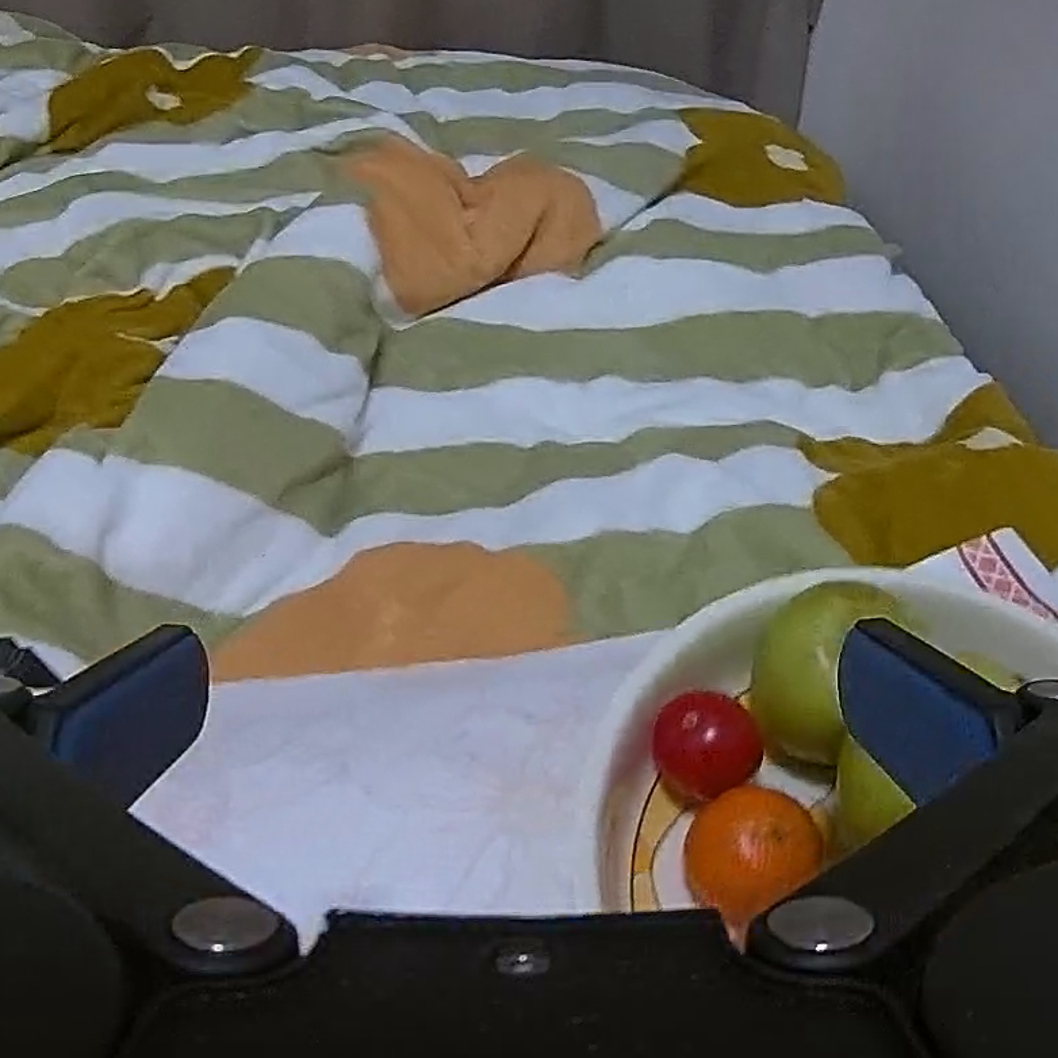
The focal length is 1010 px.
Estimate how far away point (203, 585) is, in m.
0.520
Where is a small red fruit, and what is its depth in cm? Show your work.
Location: (704, 742)
Edges: (655, 768), (753, 718)
Span in the image = √((753 − 655)² + (768 − 718)²) = 110 px
Actual span ≈ 3.0 cm
Depth = focal length × actual span / span in the image = 1010 × 3.0 / 110 = 27.5 cm
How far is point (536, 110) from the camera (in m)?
1.048
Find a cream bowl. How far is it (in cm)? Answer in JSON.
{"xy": [667, 667], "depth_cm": 27.1}
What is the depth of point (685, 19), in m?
1.340
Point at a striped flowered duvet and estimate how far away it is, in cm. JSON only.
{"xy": [322, 329], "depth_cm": 67.1}
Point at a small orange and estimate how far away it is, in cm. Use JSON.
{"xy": [751, 846], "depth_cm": 23.1}
